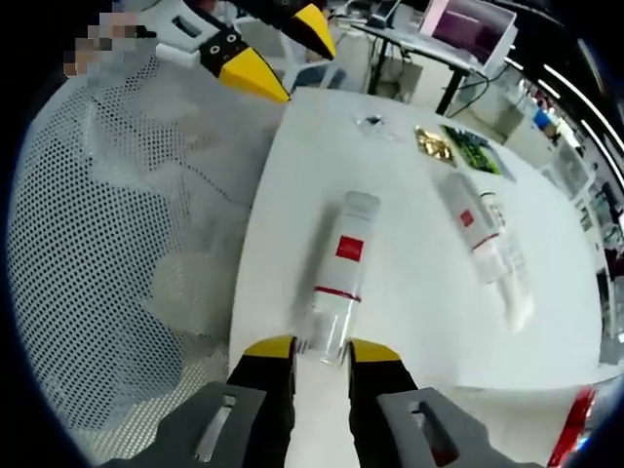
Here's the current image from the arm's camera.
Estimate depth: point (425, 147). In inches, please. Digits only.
9.5

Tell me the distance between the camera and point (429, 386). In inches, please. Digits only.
4.7

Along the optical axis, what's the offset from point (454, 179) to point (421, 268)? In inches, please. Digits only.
-1.0

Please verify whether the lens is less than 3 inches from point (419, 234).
no

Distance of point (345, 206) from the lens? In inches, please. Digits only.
5.6

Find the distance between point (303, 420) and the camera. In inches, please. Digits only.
4.1

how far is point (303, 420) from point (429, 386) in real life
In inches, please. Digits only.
3.9

